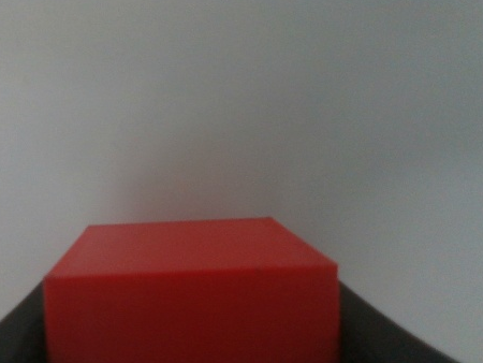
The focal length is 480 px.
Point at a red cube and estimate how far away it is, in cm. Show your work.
Pixel: (186, 296)
Opposite edges: (44, 295), (338, 295)
Span in the image = 338 - 44 = 294 px
True span ≈ 5.6 cm
Depth = focal length × true span / span in the image = 480 × 5.6 / 294 = 9.1 cm
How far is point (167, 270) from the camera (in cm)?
9.4
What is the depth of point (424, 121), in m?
0.15
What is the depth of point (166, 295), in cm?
9.3
